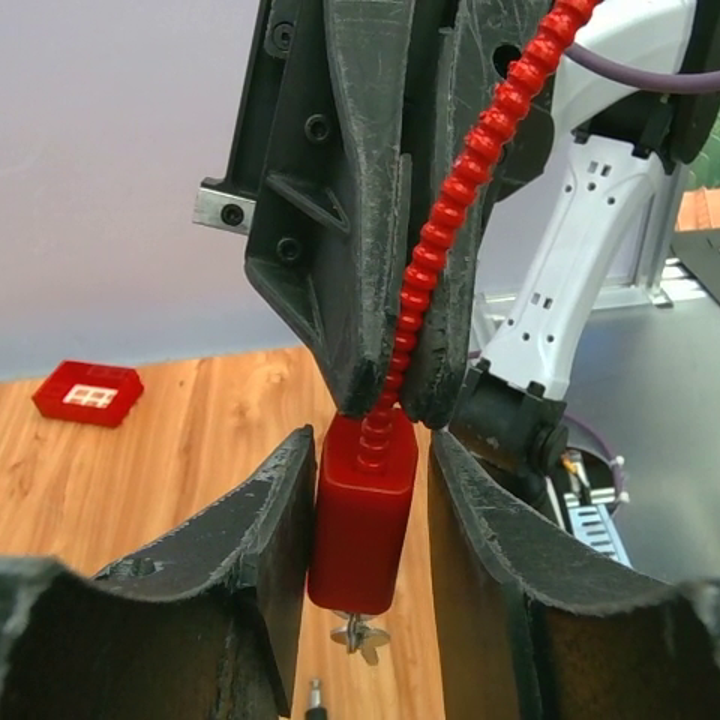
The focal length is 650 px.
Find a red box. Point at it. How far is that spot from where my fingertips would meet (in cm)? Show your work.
Where the fingertips would meet: at (371, 442), depth ≈ 14.9 cm
Red box: at (89, 393), depth ≈ 72.6 cm
Ahead = object depth − fingertip depth = 72.6 − 14.9 = 57.7 cm
Right of the fingertips ≈ -32.3 cm
Down from the fingertips ≈ 1.4 cm
Straight-line distance = √(ahead² + right² + down²) = √(57.7² + (-32.3)² + 1.4²) = 66.1 cm
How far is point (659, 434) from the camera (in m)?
0.644
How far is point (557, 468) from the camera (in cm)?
62.7
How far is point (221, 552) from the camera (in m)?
0.081
